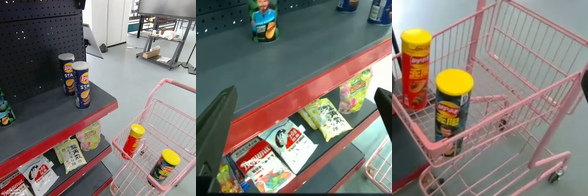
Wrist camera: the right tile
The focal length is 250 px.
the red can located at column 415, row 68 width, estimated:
6.2cm
